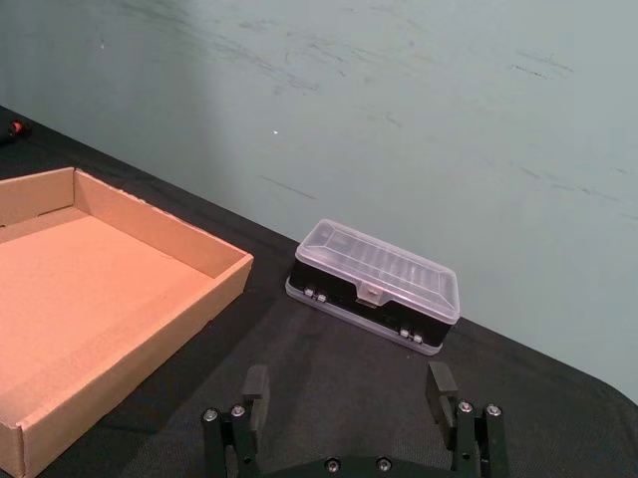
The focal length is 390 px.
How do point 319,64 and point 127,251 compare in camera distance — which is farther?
point 319,64

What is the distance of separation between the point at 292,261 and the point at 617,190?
486 millimetres

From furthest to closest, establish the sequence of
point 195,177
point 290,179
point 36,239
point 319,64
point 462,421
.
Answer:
1. point 195,177
2. point 290,179
3. point 319,64
4. point 36,239
5. point 462,421

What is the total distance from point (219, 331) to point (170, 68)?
0.615 metres

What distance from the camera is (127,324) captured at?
28.1 centimetres

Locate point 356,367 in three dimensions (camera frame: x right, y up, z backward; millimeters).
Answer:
(31, -104, -319)

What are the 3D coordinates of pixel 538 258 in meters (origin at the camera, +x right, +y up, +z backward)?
(0.356, -0.030, -0.630)

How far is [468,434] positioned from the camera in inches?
4.90

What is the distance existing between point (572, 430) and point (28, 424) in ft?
1.304

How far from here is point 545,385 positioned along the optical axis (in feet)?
1.252

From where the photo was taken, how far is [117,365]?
205mm

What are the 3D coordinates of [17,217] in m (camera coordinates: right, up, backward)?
(-0.259, 0.019, -0.335)

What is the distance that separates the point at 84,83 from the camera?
0.809 m

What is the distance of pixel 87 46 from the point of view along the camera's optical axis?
77.6 cm

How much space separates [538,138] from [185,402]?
0.579 m

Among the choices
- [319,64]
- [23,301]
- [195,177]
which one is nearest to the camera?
[23,301]

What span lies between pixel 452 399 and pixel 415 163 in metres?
0.546

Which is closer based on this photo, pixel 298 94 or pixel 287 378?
pixel 287 378

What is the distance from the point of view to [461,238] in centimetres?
66.2

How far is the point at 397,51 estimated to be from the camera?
1.957 feet

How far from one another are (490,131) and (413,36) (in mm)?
185

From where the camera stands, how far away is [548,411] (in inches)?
13.83

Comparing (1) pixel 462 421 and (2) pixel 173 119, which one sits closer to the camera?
(1) pixel 462 421
